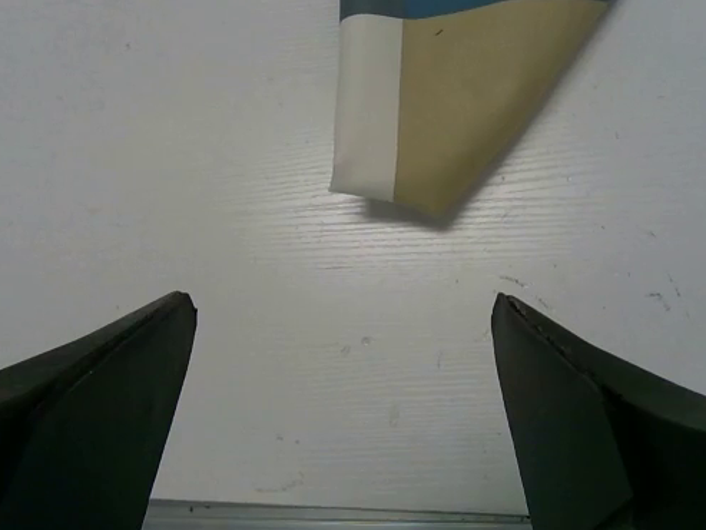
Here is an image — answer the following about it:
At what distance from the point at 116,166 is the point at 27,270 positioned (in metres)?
0.107

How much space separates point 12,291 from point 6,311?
16 millimetres

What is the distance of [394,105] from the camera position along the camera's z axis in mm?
337

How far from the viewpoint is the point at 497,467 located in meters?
0.346

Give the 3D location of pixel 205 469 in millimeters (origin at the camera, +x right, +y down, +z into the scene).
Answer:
(-101, 140, 391)

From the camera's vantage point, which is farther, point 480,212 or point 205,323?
point 205,323

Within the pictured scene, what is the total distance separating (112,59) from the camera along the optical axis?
442 millimetres

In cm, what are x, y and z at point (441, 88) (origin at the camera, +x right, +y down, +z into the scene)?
(5.4, -10.7, 33.3)

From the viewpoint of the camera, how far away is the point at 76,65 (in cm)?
45.0

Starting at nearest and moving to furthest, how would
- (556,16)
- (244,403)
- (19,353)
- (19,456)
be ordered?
(19,456), (556,16), (244,403), (19,353)

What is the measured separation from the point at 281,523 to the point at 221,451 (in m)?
0.062

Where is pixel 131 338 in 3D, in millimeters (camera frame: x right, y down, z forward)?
(-44, 15, 112)

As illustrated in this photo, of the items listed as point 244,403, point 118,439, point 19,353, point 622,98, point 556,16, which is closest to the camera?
point 118,439

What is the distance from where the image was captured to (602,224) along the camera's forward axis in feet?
1.126

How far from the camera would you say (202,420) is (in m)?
0.394

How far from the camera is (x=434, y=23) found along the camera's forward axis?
1.115 feet

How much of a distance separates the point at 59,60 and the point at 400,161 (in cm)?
31.3

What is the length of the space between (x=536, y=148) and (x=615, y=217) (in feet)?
0.214

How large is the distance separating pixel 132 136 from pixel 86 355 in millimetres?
369

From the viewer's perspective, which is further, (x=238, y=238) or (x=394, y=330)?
(x=238, y=238)

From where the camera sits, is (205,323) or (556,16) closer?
(556,16)

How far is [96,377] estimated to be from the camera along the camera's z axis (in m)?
0.098

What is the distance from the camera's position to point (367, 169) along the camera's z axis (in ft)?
1.098
